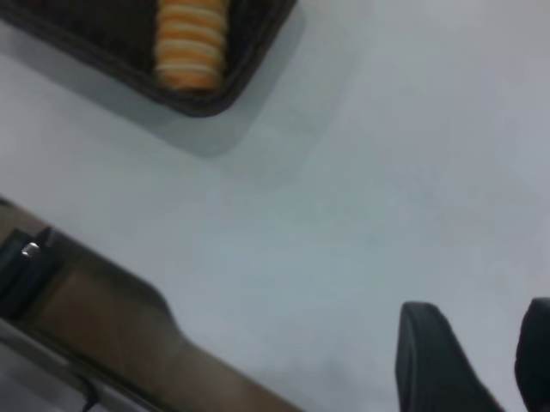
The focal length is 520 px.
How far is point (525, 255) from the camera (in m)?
0.490
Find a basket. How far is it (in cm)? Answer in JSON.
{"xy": [205, 94], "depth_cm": 40.7}
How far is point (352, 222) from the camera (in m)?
0.485
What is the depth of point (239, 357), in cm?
45.1
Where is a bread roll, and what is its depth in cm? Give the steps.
Position in the image: (188, 43)
Endpoints: (155, 43), (225, 47)
Apparent size = √((225 − 155)² + (47 − 43)²) = 70 px
True size ≈ 6.1 cm
Distance = focal length × true size ÷ apparent size = 520 × 6.1 ÷ 70 = 45.3 cm
